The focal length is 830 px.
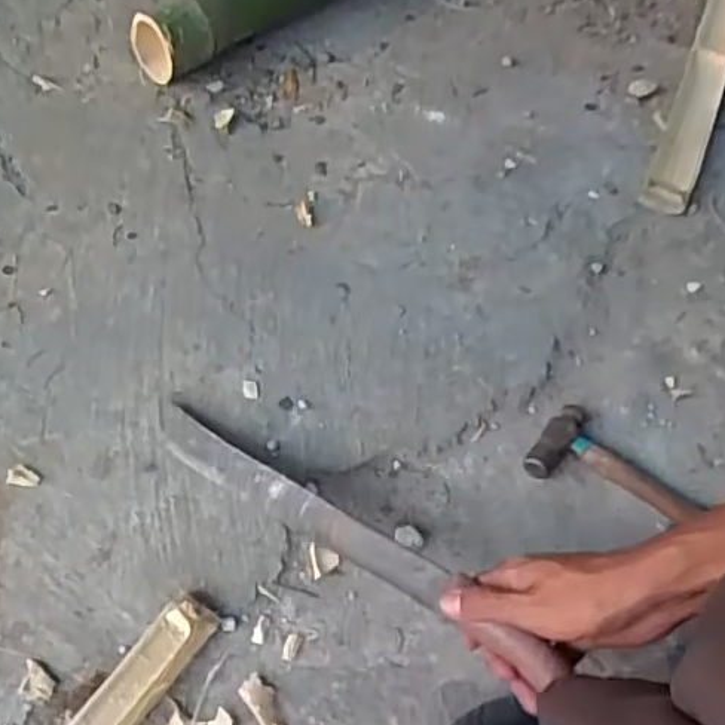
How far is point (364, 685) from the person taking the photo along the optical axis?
24.93 inches

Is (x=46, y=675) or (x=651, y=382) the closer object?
(x=46, y=675)

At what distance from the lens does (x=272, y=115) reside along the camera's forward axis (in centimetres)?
96.9

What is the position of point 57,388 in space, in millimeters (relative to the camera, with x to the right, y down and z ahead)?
(-273, 24, 708)

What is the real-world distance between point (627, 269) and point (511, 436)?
0.848 ft

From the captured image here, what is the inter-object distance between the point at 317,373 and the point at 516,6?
63.5 cm

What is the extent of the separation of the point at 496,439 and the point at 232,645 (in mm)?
309

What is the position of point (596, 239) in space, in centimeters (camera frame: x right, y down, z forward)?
(23.9, -12.5, 95.6)

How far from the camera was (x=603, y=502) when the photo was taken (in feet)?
2.556

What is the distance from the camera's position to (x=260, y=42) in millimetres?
1017

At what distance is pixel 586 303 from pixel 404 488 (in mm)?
299

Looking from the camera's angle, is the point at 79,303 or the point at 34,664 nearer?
the point at 34,664

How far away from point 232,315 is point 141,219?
0.152 metres

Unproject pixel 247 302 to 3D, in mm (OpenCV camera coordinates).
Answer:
(-115, -57, 807)

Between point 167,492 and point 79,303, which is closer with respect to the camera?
point 167,492

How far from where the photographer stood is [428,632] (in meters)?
0.669

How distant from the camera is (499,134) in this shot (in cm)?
101.9

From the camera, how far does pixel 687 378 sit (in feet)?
2.851

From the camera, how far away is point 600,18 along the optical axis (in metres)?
1.180

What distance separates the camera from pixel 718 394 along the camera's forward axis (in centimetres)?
86.7

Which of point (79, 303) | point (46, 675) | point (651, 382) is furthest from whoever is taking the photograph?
point (651, 382)

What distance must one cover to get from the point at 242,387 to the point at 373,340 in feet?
0.466

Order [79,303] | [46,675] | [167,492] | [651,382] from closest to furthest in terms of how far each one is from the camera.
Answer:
1. [46,675]
2. [167,492]
3. [79,303]
4. [651,382]
